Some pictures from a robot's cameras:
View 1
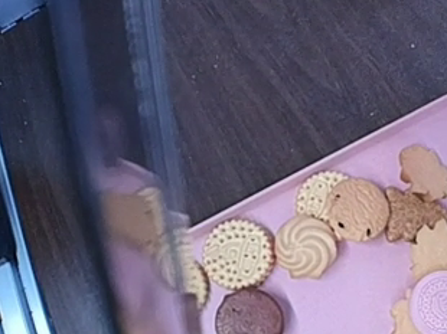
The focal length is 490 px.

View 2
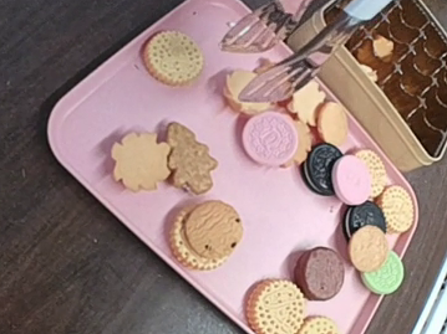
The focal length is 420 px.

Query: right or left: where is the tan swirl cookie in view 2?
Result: left
